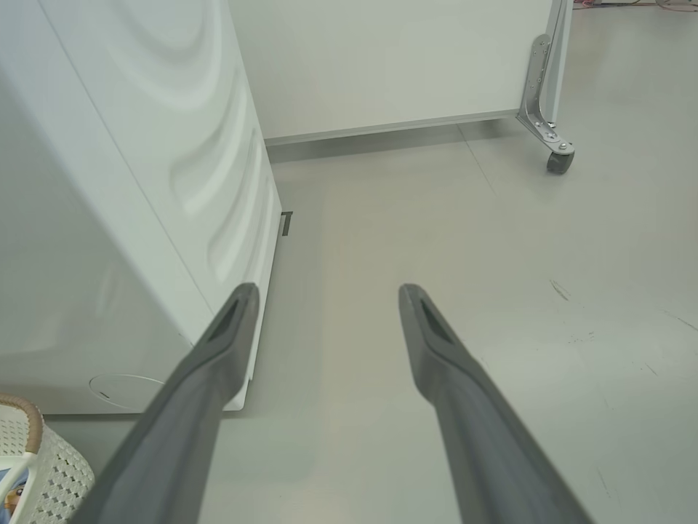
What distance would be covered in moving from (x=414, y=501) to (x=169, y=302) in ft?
1.06

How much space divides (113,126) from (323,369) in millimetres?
383

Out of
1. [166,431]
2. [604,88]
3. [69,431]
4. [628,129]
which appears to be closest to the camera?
[166,431]

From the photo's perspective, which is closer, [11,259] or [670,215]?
[11,259]

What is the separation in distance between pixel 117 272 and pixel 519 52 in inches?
37.68

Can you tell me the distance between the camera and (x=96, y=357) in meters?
0.33

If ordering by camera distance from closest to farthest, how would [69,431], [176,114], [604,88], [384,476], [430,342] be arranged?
[430,342] → [176,114] → [384,476] → [69,431] → [604,88]

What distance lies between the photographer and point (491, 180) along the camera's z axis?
0.85m

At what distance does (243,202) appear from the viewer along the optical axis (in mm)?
525

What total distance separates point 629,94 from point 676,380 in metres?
1.02

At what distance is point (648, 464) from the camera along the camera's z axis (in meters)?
0.38

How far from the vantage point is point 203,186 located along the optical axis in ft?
1.27

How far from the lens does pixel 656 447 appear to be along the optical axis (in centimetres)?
39.4

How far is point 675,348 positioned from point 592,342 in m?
0.10

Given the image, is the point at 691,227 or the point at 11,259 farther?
the point at 691,227

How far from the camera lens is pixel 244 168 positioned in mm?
548

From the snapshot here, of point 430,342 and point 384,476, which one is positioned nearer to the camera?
point 430,342

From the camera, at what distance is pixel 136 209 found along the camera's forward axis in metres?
0.26

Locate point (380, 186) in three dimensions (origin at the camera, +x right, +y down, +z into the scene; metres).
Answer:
(0.069, -0.179, 0.880)

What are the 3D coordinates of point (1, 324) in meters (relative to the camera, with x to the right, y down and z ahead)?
(-0.316, 0.056, 0.286)

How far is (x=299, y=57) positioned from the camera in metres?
0.84

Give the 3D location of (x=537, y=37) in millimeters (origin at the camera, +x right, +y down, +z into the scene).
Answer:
(409, -491, 855)

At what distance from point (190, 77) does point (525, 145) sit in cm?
84.5
